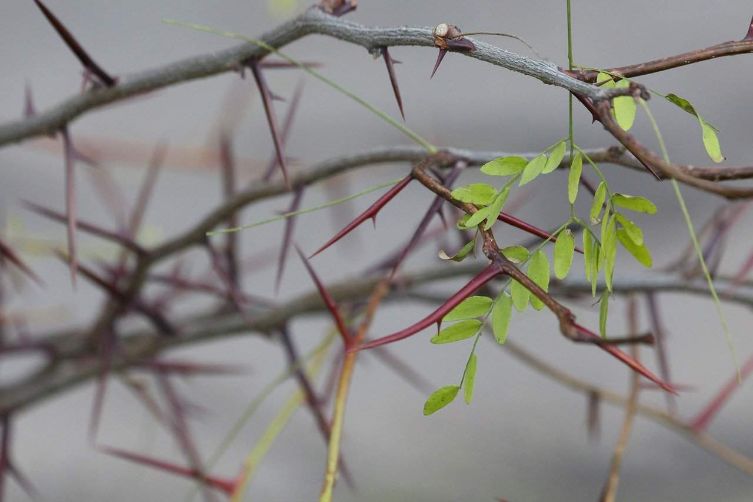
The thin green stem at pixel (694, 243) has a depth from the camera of 39.3 centimetres.
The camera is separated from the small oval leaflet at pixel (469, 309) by 40.5 centimetres.
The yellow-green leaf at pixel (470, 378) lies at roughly 40.1 centimetres from the camera.
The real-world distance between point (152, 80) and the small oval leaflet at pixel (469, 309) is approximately 22.1 centimetres.
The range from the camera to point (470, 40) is 40.3 centimetres.
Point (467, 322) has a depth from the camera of 40.6 centimetres.
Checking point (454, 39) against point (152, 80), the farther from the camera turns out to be point (152, 80).
